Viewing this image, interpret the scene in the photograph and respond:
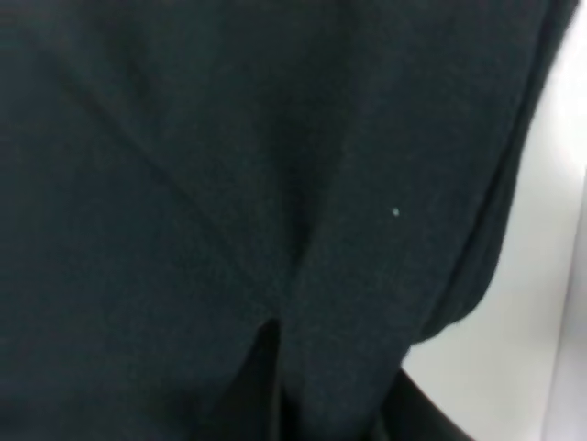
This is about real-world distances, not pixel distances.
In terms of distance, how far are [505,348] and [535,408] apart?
4.4 centimetres

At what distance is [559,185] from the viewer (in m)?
0.288

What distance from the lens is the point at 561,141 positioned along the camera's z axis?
0.926ft

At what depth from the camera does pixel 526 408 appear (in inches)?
12.34

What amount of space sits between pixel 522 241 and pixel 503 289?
0.027m

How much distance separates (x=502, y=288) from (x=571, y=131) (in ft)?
0.281

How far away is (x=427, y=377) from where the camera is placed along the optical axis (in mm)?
295

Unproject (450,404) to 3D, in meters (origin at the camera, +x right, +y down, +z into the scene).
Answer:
(0.083, 0.098, 0.302)

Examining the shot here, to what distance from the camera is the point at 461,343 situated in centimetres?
29.5

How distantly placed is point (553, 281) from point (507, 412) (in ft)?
0.252

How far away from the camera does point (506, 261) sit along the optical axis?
290mm

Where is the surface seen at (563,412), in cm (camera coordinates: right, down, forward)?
(15.2, 10.8, 32.0)

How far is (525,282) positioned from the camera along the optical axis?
0.969ft

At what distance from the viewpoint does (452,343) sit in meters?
0.293

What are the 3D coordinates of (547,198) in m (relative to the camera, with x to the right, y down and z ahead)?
(0.128, -0.011, 0.288)

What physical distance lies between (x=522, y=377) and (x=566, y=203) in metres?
0.097

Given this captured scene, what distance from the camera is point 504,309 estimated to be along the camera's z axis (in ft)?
0.972
